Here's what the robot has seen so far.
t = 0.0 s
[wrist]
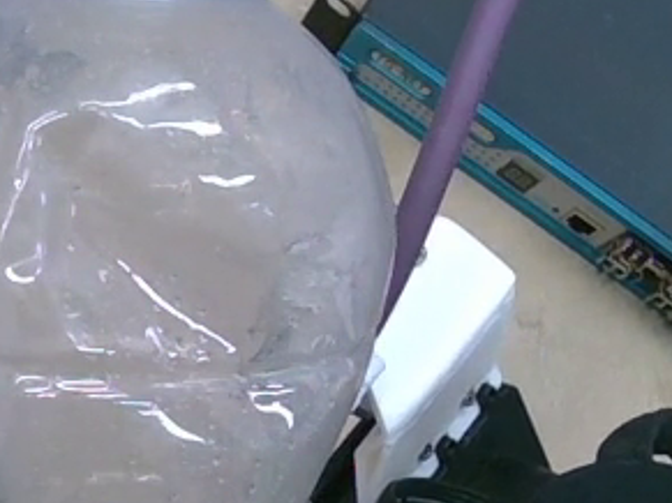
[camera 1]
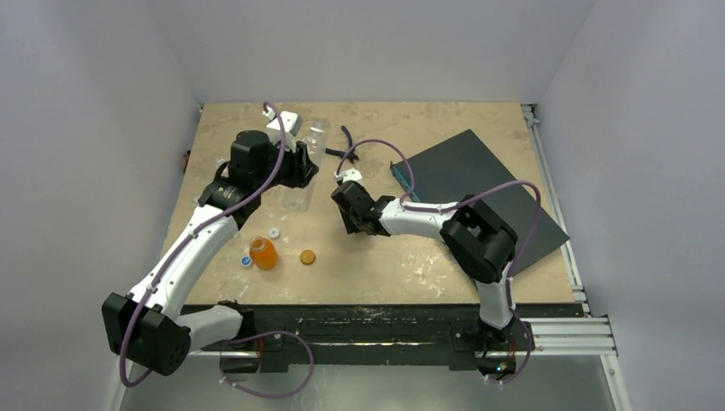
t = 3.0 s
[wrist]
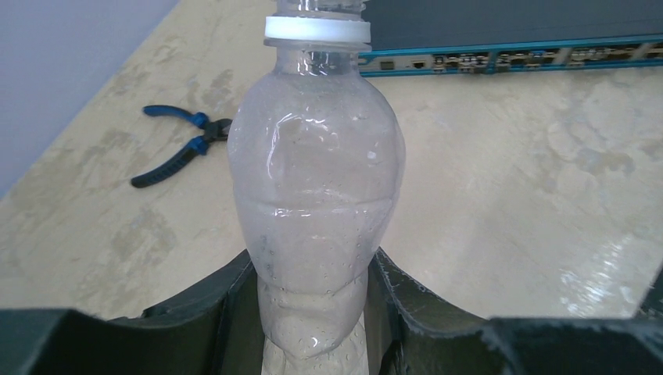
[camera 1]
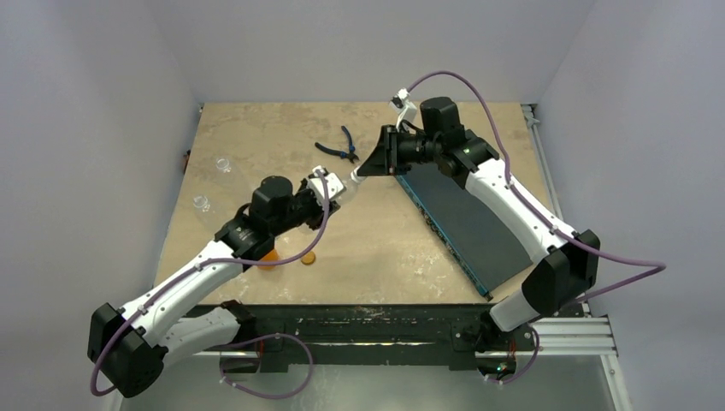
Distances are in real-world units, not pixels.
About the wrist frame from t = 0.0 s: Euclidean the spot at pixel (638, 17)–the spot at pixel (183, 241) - 43.6 centimeters
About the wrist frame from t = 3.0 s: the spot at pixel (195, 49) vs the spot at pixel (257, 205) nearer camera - the spot at pixel (257, 205)
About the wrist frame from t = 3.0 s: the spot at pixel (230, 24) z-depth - 50.0 centimeters
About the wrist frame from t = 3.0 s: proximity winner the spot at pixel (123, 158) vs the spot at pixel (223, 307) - the spot at pixel (223, 307)
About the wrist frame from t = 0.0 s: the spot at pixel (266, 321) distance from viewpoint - 9.5 centimeters
